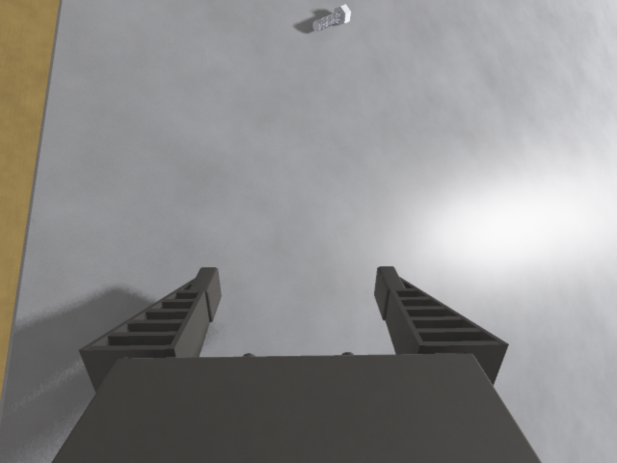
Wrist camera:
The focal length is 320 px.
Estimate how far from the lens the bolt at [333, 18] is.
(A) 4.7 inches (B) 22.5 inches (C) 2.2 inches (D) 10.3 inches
D
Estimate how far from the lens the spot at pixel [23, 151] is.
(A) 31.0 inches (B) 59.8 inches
A
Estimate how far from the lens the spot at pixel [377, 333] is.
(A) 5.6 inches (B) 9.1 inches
B
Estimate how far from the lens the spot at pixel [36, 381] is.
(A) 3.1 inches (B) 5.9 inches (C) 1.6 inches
B
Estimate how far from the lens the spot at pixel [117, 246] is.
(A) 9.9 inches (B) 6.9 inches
B
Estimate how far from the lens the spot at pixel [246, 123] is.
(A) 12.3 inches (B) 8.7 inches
B
